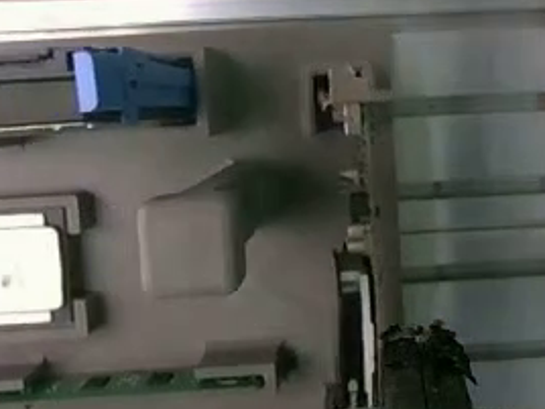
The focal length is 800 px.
1. Tell me how far into the scene the spot at (145, 74) sits, measured from the camera.
26.7 centimetres.
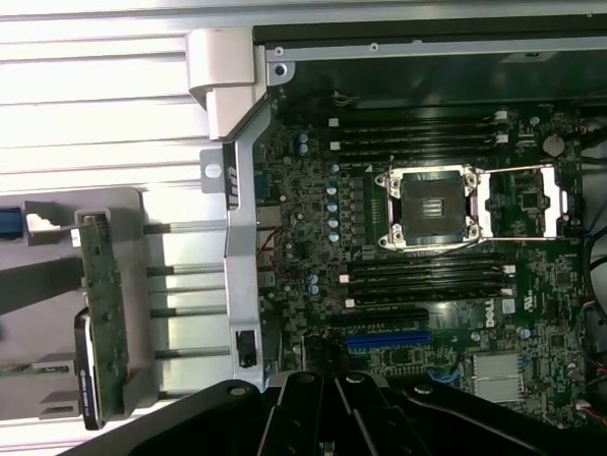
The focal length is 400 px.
2. Tell me how far into the scene the spot at (558, 89) sits, measured from the camera.
32.0 centimetres.
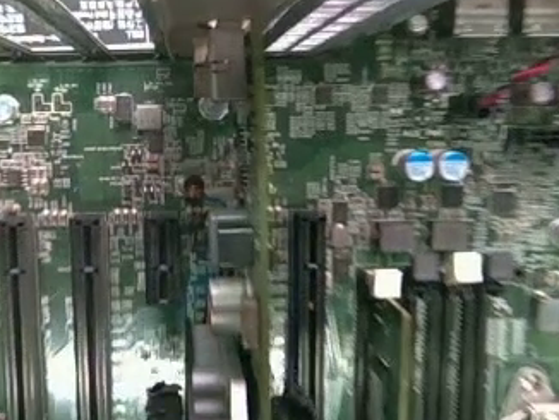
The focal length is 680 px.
3. Tell me how far into the scene the spot at (350, 321) sits, measured from the camera.
20.0 centimetres.
